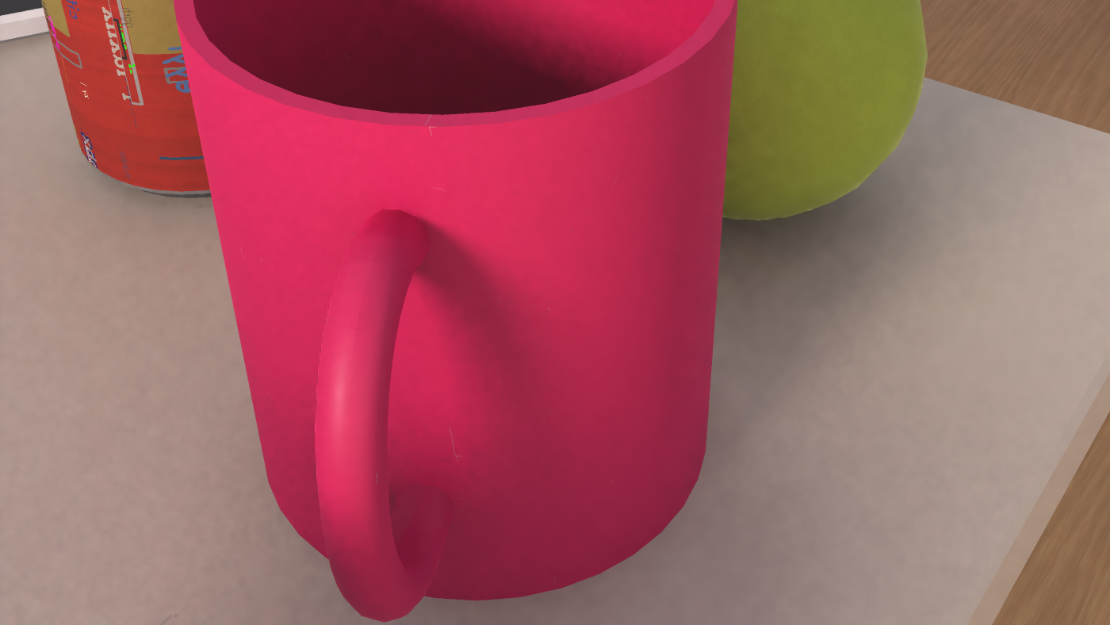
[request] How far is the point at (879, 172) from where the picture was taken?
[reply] 37.7 cm.
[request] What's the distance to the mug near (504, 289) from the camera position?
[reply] 23.1 cm.
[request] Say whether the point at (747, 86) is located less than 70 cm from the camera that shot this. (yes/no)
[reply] Yes.
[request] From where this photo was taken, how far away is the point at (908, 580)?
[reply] 28.0 cm.
